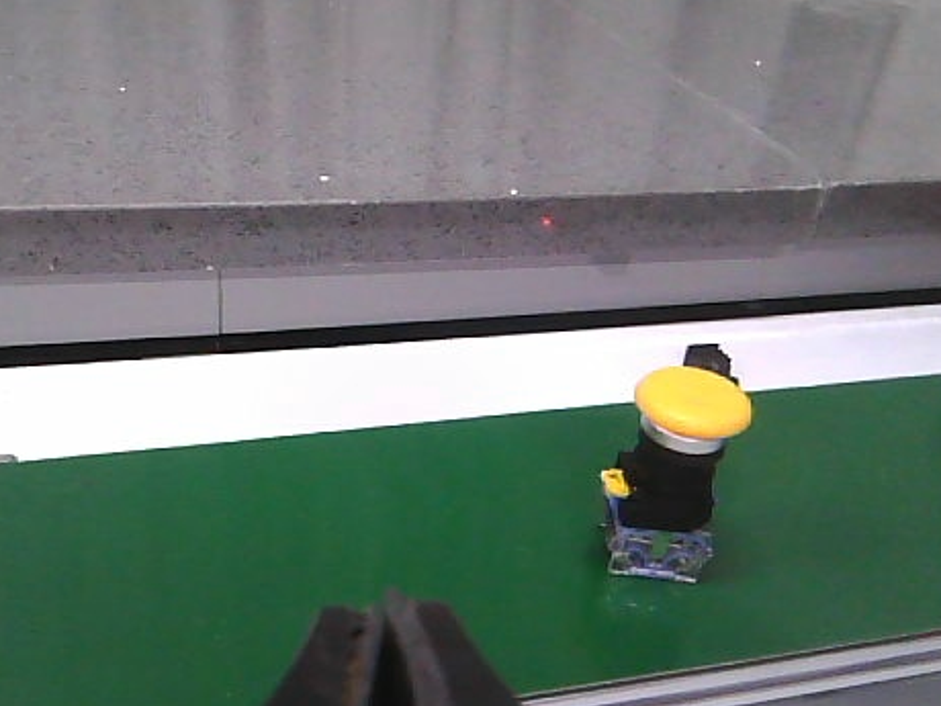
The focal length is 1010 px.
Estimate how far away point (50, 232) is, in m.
0.540
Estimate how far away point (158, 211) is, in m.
0.547
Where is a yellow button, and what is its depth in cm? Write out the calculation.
Pixel: (690, 402)
Opposite edges: (638, 384), (748, 421)
Apparent size = sqrt((748 - 638)^2 + (421 - 384)^2) = 116 px
Real size: about 4.0 cm
Depth = focal length * real size / apparent size = 1010 * 4.0 / 116 = 34.8 cm
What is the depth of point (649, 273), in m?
0.646
